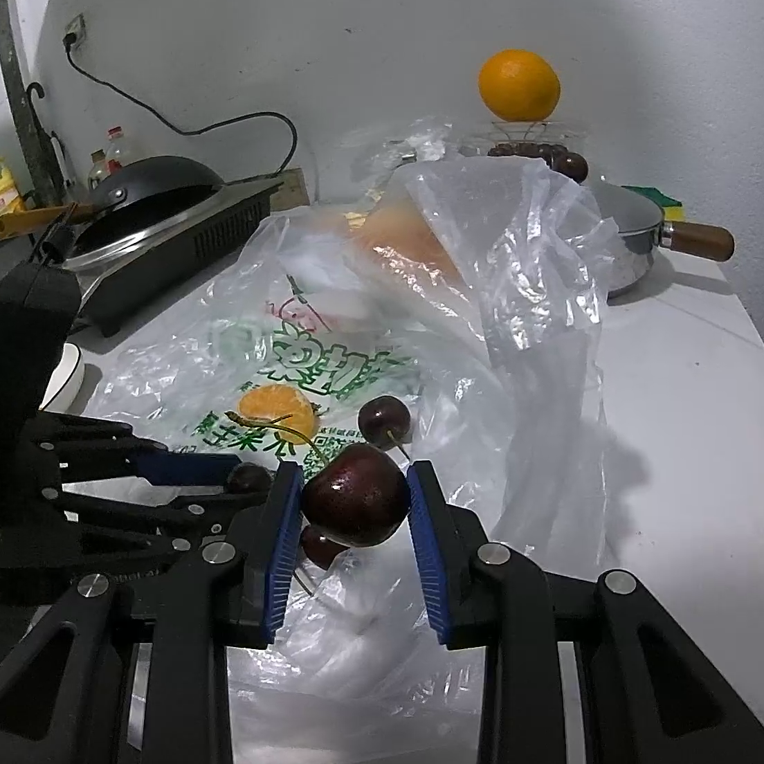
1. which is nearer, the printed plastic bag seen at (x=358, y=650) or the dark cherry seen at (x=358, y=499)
dark cherry
